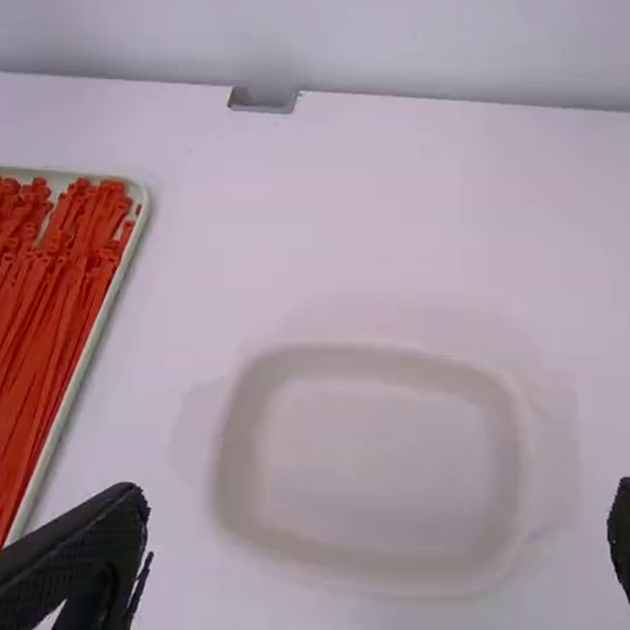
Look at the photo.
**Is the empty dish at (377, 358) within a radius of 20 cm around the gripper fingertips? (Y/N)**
N.

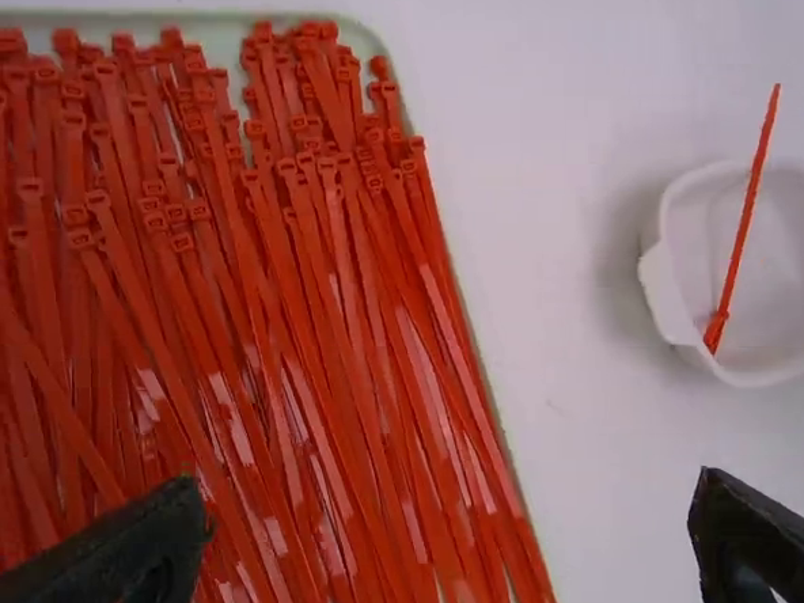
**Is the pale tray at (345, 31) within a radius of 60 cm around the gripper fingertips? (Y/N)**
Y.

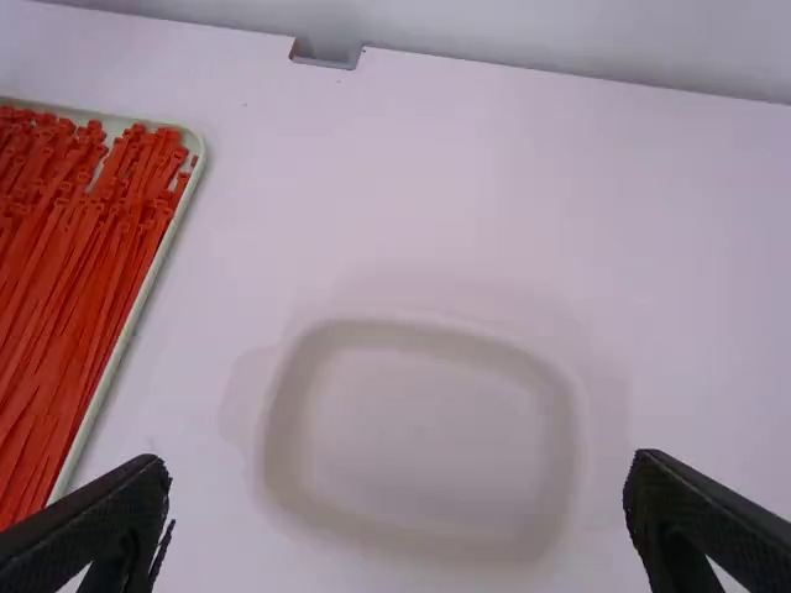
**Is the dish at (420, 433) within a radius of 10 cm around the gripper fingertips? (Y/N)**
N.

